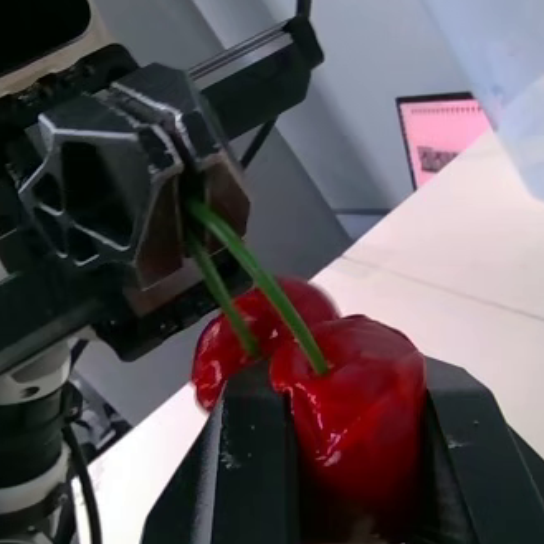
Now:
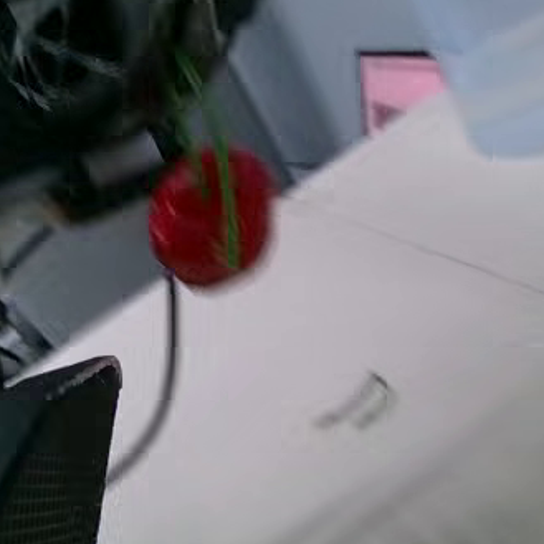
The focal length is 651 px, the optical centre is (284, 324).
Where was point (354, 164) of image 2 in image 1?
[407, 217]
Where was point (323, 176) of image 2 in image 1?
[376, 231]
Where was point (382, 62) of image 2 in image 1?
[424, 106]
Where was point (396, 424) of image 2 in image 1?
hidden
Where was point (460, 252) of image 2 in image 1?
[531, 305]
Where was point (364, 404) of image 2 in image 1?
hidden
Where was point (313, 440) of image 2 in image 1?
hidden
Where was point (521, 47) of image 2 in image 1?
out of view
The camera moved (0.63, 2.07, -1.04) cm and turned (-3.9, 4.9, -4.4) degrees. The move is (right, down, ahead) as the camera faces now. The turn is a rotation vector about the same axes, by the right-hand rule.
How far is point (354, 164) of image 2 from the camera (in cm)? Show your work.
Match in image 1: (407, 217)
Lens distortion: small
Without the rotation = (407, 217) rotated by (3.9, -4.9, 4.4) degrees = (361, 180)
Disparity in y = 180 - 164 = 16 px
Pixels from centre = 180 - 324 = -144 px
Depth = (focal length * move down - pixels from centre * move ahead) / disparity = (651 * 2.07 - (-144) * (-1.04)) / 16 = (1347.57 - 149.76) / 16 = 1197.81 / 16 = 74.9 cm
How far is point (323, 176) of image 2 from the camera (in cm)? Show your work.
Match in image 1: (376, 231)
Lens distortion: small
Without the rotation = (376, 231) rotated by (3.9, -4.9, 4.4) degrees = (329, 192)
Disparity in y = 192 - 176 = 16 px
Pixels from centre = 192 - 324 = -132 px
Depth = (focal length * move down - pixels from centre * move ahead) / disparity = (651 * 2.07 - (-132) * (-1.04)) / 16 = (1347.57 - 137.28) / 16 = 1210.29 / 16 = 75.6 cm
